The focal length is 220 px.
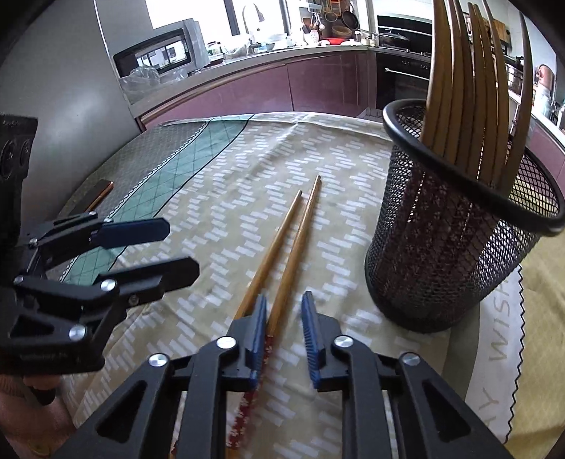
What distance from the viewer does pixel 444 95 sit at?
0.074 meters

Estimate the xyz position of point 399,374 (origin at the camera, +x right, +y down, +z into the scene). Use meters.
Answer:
(0.042, 0.050, 0.059)

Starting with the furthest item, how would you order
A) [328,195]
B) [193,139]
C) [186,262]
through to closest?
1. [193,139]
2. [328,195]
3. [186,262]

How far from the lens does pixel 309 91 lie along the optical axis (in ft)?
3.602

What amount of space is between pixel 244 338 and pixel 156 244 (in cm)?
14.2

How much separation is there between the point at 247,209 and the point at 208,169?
97mm

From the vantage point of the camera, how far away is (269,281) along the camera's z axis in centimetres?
14.0

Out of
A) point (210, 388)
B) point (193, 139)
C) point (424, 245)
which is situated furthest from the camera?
point (193, 139)

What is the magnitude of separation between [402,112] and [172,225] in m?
0.200

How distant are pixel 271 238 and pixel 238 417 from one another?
0.397 ft

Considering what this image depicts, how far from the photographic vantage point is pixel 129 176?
0.960 feet

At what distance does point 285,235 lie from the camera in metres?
0.163

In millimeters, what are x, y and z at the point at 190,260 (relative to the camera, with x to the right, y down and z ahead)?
(-46, 15, 104)

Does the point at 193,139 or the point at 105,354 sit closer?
the point at 105,354

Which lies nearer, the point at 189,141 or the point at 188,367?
the point at 188,367

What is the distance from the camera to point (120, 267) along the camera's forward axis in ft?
0.551

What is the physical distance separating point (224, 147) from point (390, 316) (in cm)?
27.0

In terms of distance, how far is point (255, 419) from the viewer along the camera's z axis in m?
0.084

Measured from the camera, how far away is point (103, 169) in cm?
32.7

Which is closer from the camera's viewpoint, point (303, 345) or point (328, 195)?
point (303, 345)

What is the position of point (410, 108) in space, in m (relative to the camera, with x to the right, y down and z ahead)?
(0.060, -0.059, 0.082)

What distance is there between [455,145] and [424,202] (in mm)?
49

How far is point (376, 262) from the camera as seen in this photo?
0.115 metres
